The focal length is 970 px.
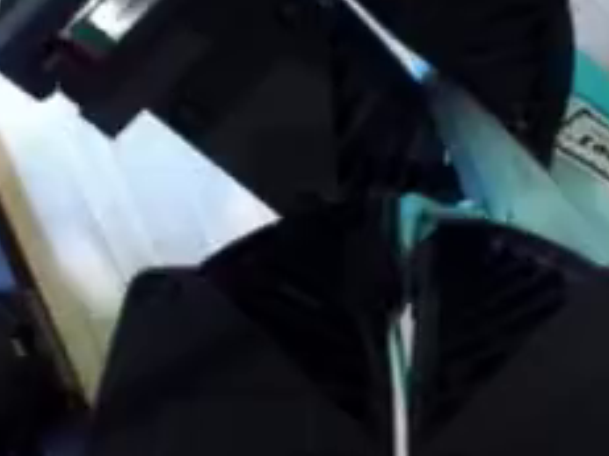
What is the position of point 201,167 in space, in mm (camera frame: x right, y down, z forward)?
(-38, -23, 365)

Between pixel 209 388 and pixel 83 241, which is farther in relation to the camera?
pixel 83 241

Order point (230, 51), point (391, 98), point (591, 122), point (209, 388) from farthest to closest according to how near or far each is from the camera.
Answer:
point (591, 122)
point (391, 98)
point (230, 51)
point (209, 388)

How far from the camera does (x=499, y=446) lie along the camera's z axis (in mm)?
118

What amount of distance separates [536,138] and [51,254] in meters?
0.23

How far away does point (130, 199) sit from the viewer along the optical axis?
0.38 m

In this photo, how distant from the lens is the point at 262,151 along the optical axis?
0.21 m

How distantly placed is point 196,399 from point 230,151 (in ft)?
0.29

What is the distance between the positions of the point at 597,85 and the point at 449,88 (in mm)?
61

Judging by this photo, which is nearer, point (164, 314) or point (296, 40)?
point (164, 314)

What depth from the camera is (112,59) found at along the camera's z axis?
0.18 m

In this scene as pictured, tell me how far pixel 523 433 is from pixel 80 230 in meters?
0.30

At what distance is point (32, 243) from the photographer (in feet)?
1.33

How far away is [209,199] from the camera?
1.193 feet

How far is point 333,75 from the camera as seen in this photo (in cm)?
21.1

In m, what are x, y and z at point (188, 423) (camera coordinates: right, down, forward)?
(-0.015, 0.025, 0.128)

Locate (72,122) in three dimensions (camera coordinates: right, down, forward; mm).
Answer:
(-92, -43, 394)

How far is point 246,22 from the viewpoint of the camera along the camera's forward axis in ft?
0.63

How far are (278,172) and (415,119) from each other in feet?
0.12

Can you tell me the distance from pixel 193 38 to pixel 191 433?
0.09m

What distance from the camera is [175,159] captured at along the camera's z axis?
370 millimetres

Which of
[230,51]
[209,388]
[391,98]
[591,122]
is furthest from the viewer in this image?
[591,122]
